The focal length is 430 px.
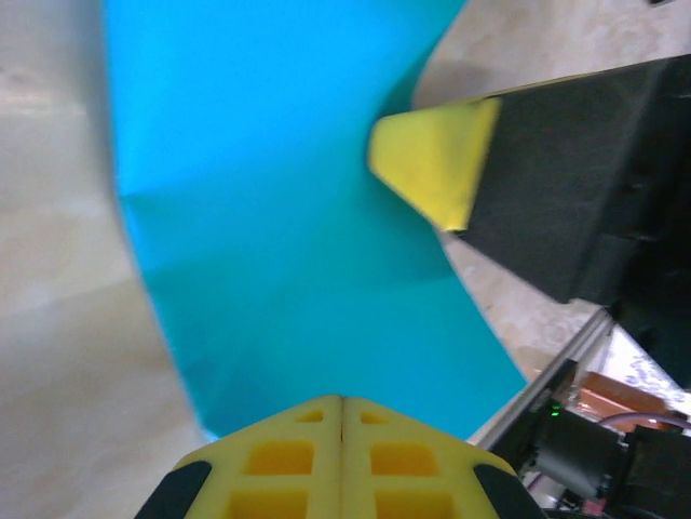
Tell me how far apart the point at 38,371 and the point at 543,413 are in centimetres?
40.0

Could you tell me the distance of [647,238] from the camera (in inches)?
4.18

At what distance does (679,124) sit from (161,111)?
0.380 feet

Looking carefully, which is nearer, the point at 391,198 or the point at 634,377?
the point at 391,198

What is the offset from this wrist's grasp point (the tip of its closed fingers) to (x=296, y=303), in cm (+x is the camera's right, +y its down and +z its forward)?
(-1.3, -2.3, 3.1)

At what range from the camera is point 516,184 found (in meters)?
0.103

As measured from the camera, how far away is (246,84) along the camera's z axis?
0.095 m

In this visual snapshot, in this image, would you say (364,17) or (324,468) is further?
(364,17)

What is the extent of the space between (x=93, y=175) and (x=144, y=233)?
0.048ft

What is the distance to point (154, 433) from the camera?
0.103 metres

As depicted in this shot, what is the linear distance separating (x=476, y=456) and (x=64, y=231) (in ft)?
0.267

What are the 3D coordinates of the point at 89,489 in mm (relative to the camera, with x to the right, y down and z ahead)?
(-56, 51, 95)

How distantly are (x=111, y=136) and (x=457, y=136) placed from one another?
7.6 cm

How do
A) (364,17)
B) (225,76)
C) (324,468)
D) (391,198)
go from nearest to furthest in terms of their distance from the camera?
1. (324,468)
2. (225,76)
3. (364,17)
4. (391,198)

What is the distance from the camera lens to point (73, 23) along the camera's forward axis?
7.0 cm

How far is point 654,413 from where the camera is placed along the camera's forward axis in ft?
1.420

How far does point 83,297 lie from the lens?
0.272 feet

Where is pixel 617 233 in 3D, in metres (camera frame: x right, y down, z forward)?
(0.070, -0.008, 0.106)

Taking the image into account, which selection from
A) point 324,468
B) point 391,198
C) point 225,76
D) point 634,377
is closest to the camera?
point 324,468

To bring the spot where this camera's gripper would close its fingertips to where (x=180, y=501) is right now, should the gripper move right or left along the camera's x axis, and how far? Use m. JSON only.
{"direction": "left", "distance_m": 0.022}

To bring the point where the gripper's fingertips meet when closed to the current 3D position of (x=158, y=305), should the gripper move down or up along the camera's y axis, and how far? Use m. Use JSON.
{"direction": "up", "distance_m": 0.025}

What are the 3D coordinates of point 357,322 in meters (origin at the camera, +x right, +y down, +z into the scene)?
(0.006, 0.020, 0.140)

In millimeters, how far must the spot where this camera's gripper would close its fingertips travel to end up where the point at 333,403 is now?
10

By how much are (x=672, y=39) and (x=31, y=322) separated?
1.728 feet

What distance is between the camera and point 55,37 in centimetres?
6.9

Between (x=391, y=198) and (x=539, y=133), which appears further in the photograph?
(x=391, y=198)

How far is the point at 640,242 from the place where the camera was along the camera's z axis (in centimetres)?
10.7
